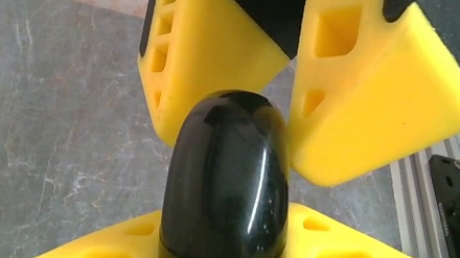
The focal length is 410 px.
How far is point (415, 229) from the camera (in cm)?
44.1
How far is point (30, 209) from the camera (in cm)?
38.3
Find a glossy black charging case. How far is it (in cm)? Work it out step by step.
Pixel: (225, 186)
Opposite edges: (162, 206), (287, 211)
Size in pixels = sqrt((287 - 162)^2 + (211 - 206)^2) = 125 px
Physical size: about 2.0 cm
Distance from the camera = focal length * physical size / size in pixels = 410 * 2.0 / 125 = 6.6 cm
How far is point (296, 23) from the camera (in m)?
0.169
